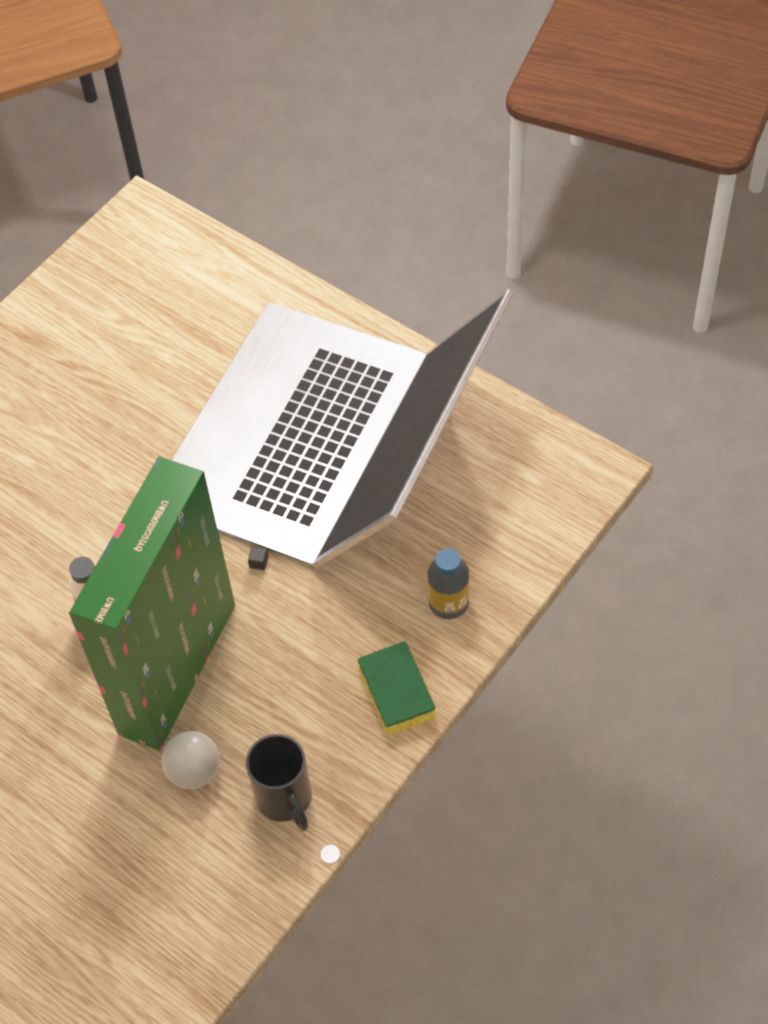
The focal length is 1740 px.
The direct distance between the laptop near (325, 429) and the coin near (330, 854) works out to 0.6 metres.
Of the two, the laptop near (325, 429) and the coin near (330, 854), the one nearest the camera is the coin.
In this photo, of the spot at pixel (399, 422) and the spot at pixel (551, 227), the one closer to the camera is the spot at pixel (399, 422).
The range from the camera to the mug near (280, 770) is 2.0 metres.
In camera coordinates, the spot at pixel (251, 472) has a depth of 2.3 metres.
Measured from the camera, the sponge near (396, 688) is 2.1 metres away.
